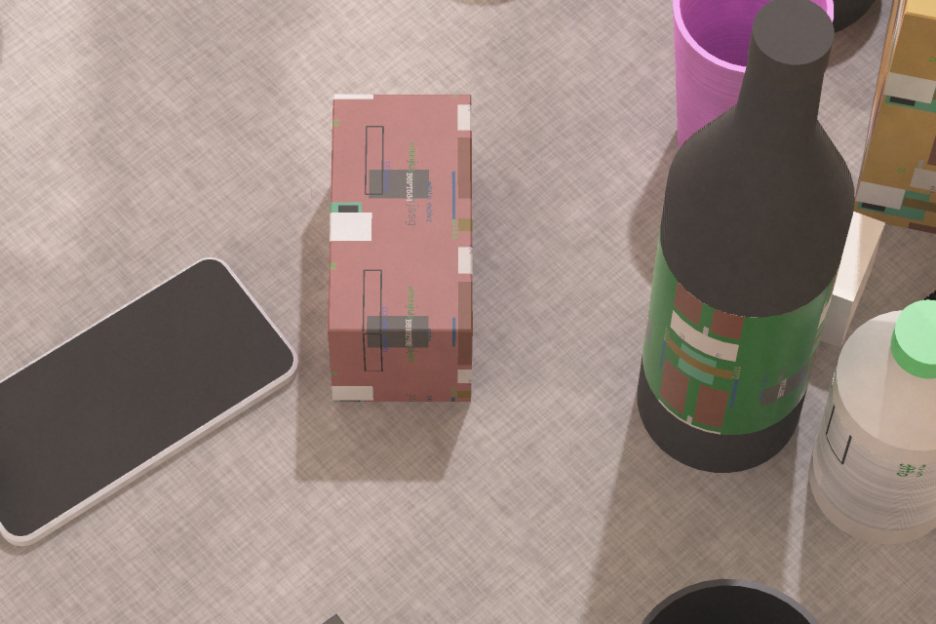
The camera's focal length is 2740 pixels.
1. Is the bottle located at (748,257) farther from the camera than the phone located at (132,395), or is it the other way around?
The phone.
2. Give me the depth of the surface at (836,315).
4.1 ft.
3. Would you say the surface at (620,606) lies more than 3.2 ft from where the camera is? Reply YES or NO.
YES.
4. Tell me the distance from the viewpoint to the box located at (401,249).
4.0 ft.
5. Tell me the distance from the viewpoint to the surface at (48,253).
4.3 ft.
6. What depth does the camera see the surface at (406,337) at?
4.0 ft.
